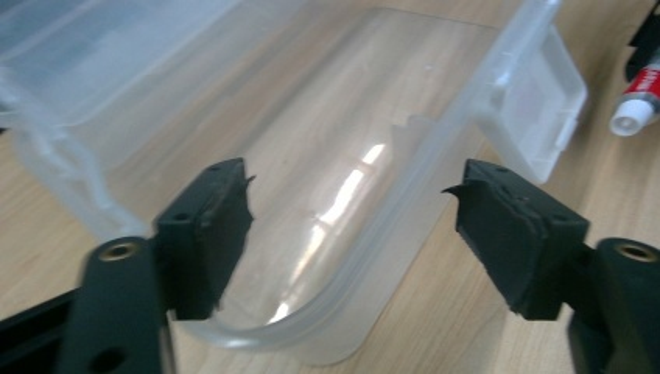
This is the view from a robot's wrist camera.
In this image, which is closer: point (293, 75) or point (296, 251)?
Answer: The closer one is point (296, 251).
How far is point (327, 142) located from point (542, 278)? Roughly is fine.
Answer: My estimate is 8 inches.
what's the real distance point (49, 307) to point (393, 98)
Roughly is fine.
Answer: Somewhere around 10 inches.
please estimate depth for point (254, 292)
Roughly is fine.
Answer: It's 8 inches away.
